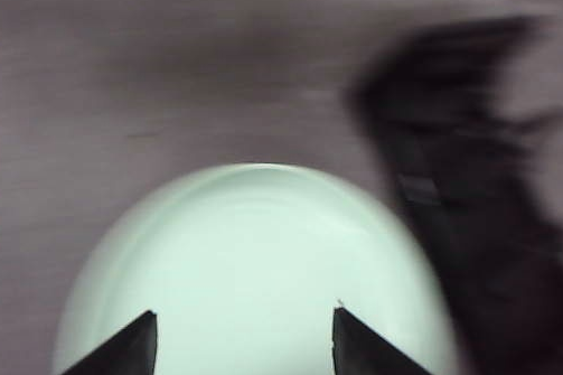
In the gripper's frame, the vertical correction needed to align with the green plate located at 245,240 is 4.9cm down.
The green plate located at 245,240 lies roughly 16.1cm from the fingertips.
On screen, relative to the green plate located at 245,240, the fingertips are lower.
